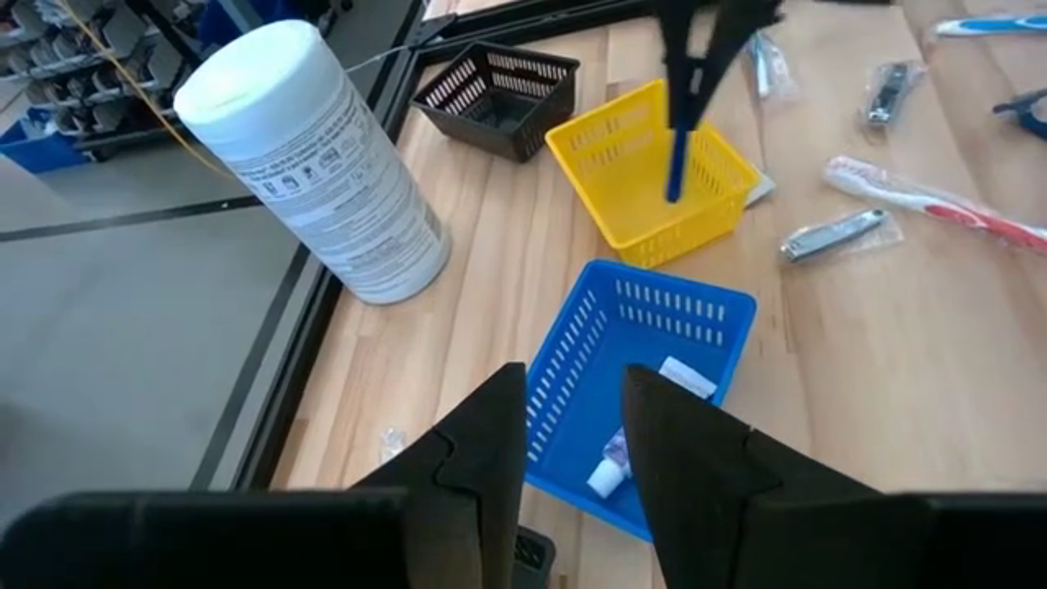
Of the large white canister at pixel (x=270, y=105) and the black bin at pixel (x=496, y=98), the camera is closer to the large white canister.
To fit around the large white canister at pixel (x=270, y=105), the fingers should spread 9.7cm.
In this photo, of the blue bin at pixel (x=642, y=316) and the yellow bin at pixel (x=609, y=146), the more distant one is the yellow bin.
